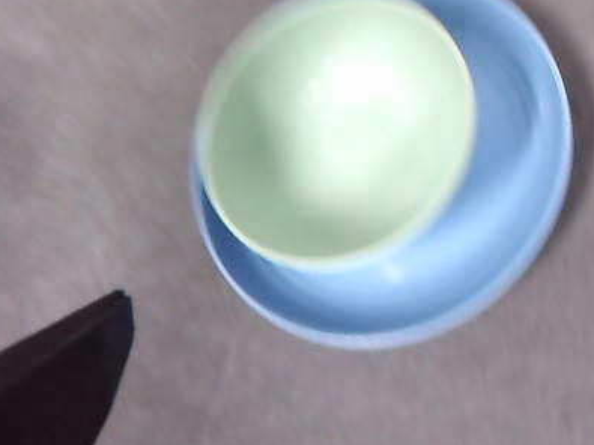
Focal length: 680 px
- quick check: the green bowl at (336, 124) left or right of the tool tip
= left
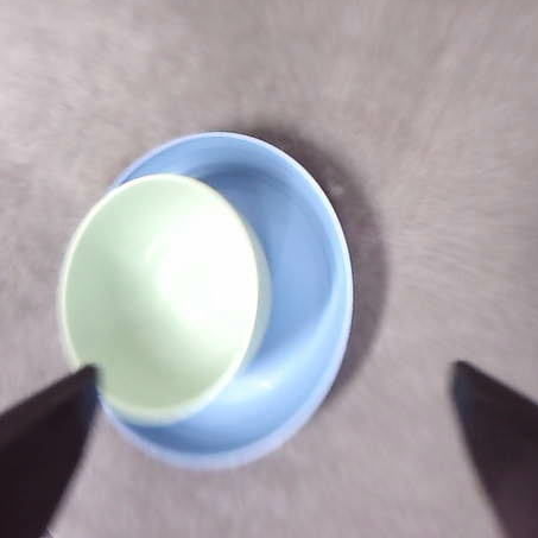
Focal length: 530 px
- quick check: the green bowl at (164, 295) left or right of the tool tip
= left
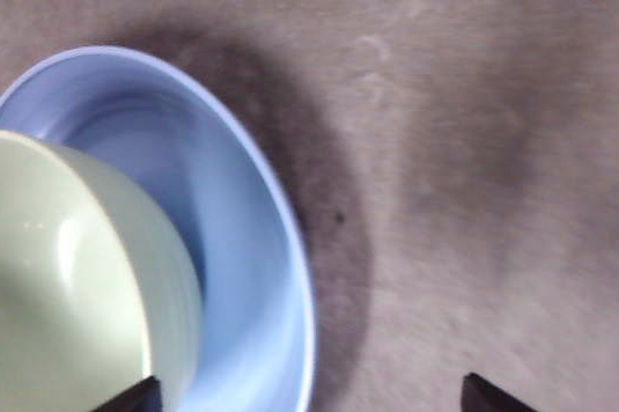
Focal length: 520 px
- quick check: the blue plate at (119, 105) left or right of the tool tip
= left
